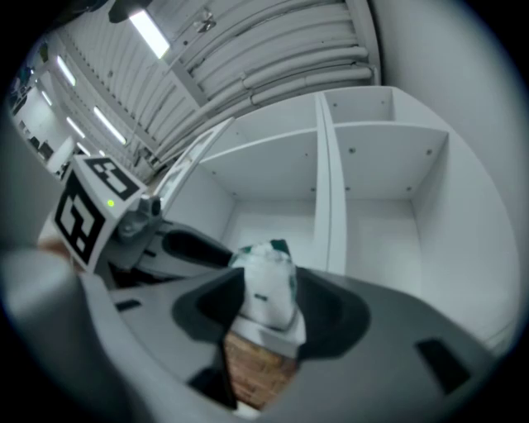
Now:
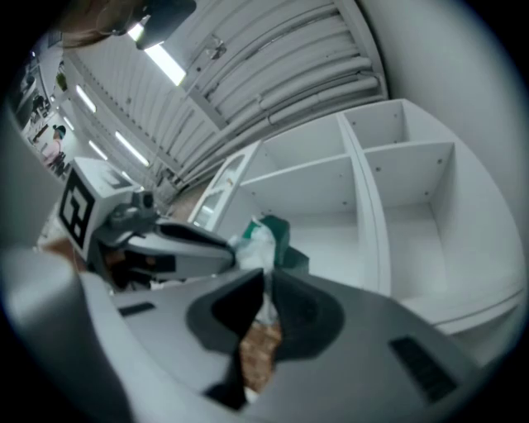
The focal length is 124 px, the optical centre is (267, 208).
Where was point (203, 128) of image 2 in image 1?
[184, 105]
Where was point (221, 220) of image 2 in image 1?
[173, 198]
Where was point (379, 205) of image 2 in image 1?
[341, 186]
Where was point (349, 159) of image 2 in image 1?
[315, 134]
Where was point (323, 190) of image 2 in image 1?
[287, 172]
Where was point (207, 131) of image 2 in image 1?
[187, 109]
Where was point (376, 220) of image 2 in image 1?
[333, 205]
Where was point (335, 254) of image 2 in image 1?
[297, 244]
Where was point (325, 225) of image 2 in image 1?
[290, 212]
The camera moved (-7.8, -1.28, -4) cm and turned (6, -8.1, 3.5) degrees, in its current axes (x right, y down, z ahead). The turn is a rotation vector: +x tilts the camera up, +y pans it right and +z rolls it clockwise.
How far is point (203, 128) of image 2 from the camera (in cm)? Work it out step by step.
In image 1: (184, 105)
Lens distortion: too large to triangulate
Depth ≈ 165.0 cm
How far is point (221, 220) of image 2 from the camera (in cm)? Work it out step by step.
In image 1: (173, 198)
Lens distortion: too large to triangulate
Depth ≈ 39.4 cm
